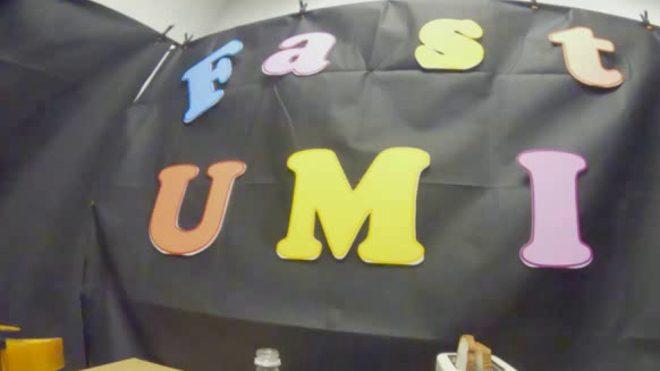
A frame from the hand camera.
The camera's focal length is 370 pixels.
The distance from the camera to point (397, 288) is 744mm.
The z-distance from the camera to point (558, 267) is 617mm.
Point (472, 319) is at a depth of 654mm.
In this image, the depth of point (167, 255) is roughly 1053mm.
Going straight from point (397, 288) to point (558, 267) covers 351mm.
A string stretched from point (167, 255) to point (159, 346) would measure 312mm.
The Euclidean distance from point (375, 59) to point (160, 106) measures 941mm.
